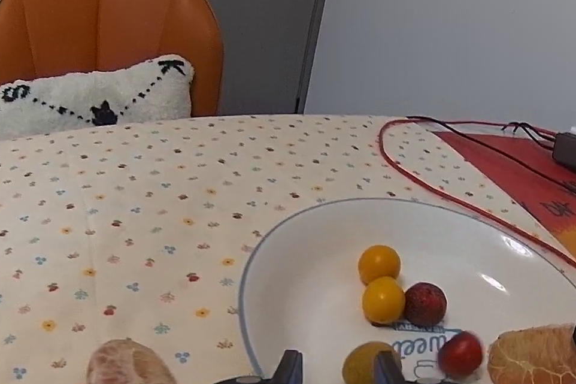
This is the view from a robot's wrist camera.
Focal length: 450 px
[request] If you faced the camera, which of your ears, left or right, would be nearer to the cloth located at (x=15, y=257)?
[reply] Right.
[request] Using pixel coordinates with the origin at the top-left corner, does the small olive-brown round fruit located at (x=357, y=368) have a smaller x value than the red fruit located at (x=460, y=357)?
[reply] Yes.
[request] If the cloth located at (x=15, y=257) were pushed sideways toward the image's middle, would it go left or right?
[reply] Right.
